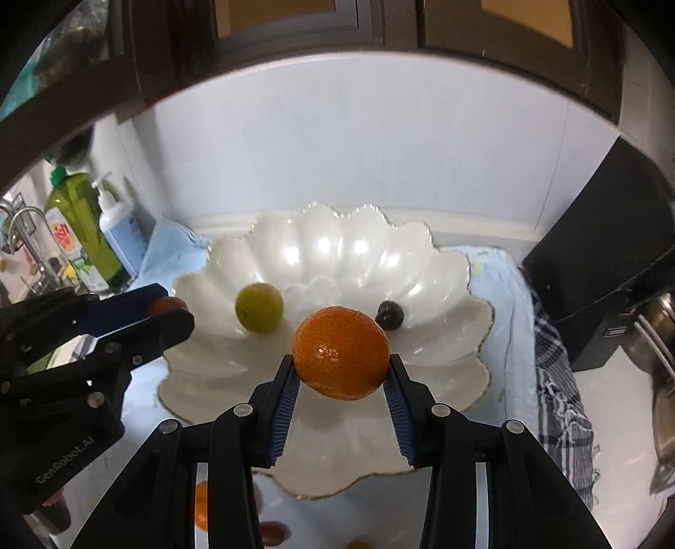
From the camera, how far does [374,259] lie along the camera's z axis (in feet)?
0.929

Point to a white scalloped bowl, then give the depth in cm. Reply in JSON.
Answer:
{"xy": [422, 338], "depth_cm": 22.4}

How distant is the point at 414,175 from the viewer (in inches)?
10.55

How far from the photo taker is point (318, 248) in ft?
0.981

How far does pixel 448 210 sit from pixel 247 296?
0.827 ft

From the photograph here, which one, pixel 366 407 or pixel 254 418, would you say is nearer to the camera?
pixel 254 418

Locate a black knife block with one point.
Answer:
(608, 270)

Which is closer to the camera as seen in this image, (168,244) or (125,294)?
(125,294)

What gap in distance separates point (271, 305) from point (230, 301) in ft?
0.211

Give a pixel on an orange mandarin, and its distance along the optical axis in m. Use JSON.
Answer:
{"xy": [341, 353], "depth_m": 0.099}

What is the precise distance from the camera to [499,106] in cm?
18.4

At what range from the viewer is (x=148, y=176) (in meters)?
0.279

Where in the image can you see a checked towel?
(557, 380)

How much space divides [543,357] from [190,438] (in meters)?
0.302

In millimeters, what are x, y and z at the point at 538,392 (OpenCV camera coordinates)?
(194, 101, 187)

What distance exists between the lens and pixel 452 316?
0.210 metres

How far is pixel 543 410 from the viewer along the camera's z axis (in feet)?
0.572

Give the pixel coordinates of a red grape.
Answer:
(272,532)

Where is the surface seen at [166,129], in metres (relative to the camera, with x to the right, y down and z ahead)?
(-0.225, -0.206, 0.228)

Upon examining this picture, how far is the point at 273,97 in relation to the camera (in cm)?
21.1

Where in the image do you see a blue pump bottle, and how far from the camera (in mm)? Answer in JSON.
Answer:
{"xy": [120, 237], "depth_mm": 283}

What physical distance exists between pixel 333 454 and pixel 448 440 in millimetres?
115

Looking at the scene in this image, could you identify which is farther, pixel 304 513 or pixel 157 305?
pixel 304 513
